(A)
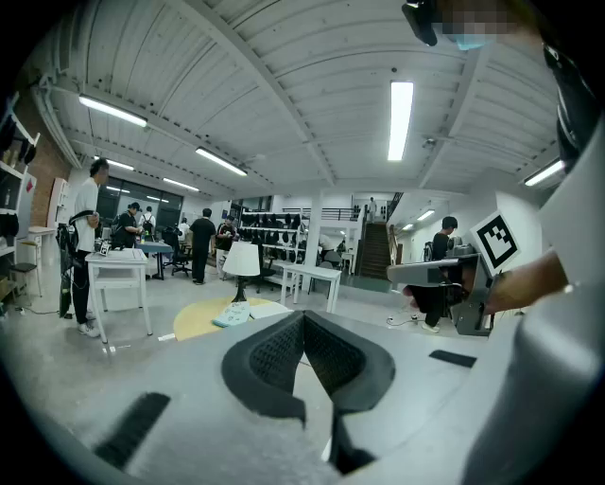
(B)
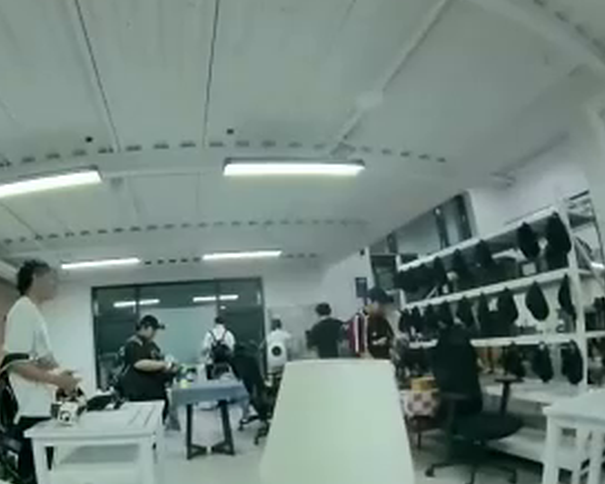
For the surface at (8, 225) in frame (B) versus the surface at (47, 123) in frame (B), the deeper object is the surface at (8, 225) in frame (B).
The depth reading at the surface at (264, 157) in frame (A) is 2.4 m.
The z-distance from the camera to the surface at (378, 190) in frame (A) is 3.1 m.
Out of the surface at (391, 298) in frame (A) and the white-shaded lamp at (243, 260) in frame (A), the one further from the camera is the surface at (391, 298) in frame (A).
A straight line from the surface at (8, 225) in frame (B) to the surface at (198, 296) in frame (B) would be 2.9 m long.
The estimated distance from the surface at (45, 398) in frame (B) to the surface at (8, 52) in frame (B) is 2.1 m.
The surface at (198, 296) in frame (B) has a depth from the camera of 4.7 m.
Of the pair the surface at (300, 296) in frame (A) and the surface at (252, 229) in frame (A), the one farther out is the surface at (252, 229) in frame (A).
